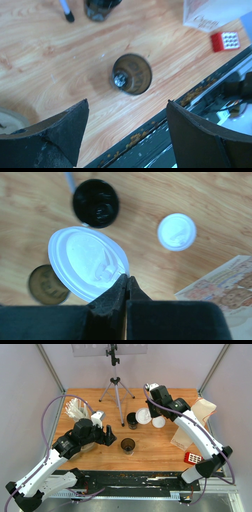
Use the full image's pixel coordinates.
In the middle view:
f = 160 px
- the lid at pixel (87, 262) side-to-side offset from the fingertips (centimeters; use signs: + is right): -4.5
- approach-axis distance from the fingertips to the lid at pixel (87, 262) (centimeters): 2.4
